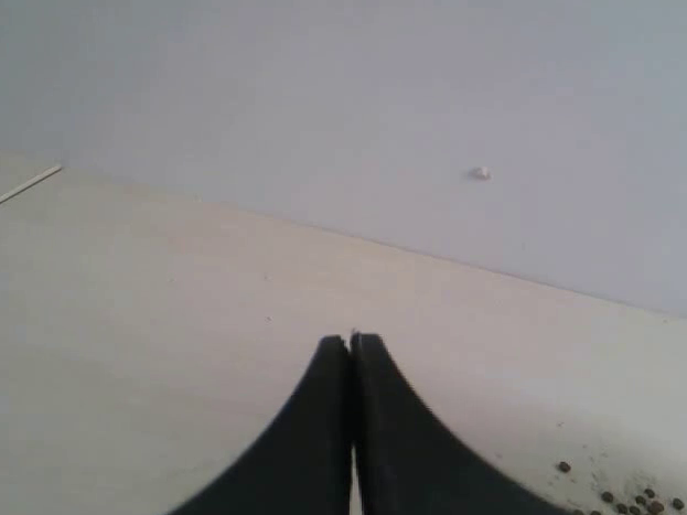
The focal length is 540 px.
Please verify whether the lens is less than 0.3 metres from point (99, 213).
no
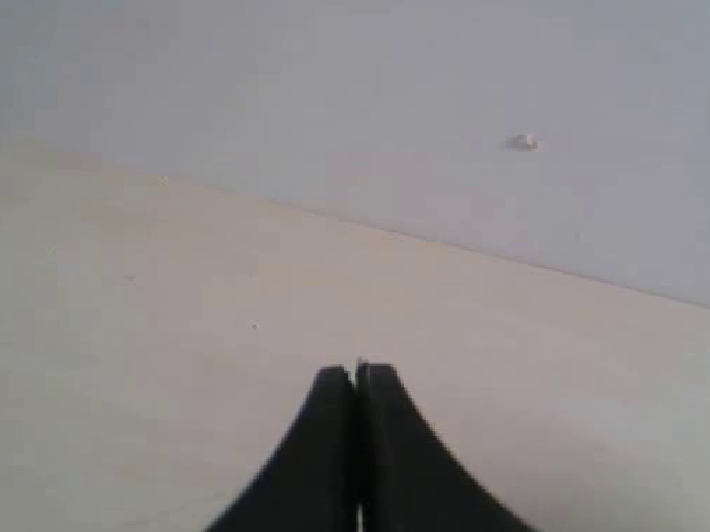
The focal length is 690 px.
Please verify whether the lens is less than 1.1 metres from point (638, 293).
yes
